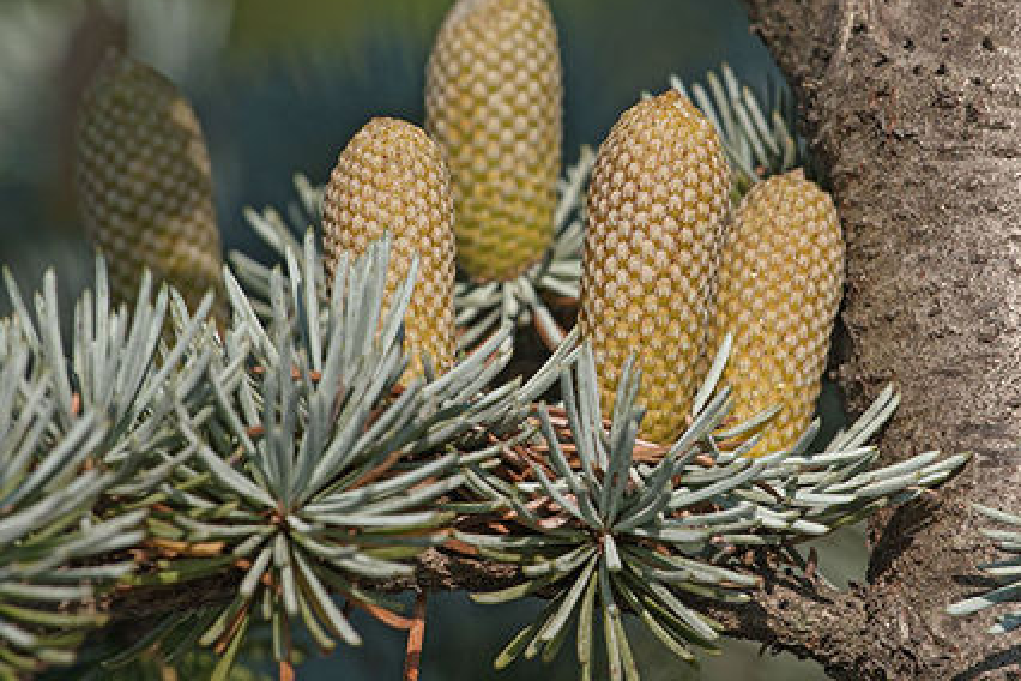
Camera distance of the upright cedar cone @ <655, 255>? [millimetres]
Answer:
246 mm
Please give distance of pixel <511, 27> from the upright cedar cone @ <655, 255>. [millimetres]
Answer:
74 mm
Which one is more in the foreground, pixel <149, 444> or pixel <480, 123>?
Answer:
Pixel <149, 444>
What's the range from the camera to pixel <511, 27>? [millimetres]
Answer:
308 mm
